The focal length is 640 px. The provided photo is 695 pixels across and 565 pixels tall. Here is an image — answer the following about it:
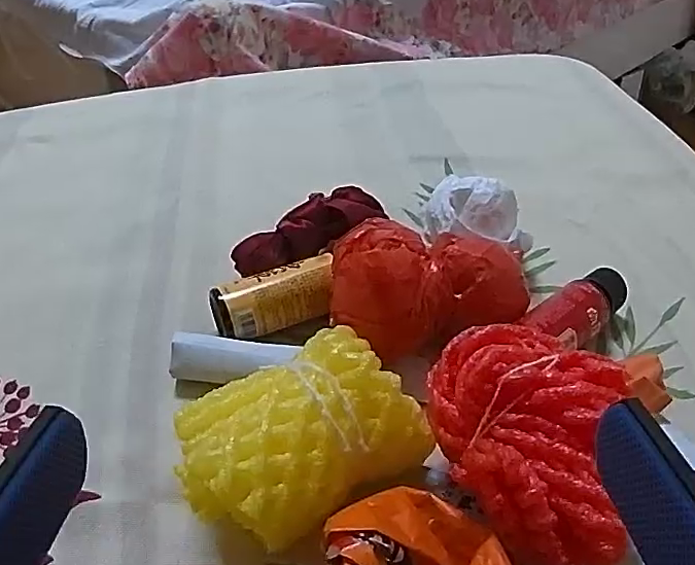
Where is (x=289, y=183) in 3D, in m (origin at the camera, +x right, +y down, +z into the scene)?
(-0.030, -0.052, 0.330)

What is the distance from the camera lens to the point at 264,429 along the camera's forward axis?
16.0 centimetres

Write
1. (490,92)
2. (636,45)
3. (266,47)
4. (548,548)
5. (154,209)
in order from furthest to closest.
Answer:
(636,45), (266,47), (490,92), (154,209), (548,548)

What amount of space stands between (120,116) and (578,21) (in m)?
0.979

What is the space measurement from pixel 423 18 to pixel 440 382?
0.723 meters

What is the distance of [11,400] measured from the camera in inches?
8.64

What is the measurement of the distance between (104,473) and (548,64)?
0.414 m

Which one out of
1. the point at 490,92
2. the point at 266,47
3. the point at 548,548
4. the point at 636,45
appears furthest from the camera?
the point at 636,45

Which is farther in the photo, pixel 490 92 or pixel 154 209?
pixel 490 92

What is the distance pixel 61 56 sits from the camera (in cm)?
82.6

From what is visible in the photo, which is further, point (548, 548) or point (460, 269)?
point (460, 269)

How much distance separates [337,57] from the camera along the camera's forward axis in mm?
655

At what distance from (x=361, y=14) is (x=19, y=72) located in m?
1.014

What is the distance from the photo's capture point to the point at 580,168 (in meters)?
0.336

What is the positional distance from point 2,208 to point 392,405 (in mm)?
267

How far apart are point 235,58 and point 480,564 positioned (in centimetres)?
51.6

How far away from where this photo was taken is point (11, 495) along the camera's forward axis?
82 mm

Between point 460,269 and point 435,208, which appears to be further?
point 435,208

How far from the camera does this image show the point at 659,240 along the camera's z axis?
285 millimetres

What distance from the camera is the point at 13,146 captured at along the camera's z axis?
37.2 cm

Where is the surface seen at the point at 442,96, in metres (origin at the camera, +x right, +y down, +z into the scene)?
(0.063, -0.123, 0.403)

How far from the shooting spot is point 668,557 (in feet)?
0.272

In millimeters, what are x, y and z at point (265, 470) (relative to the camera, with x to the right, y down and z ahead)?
(-21, 48, 155)
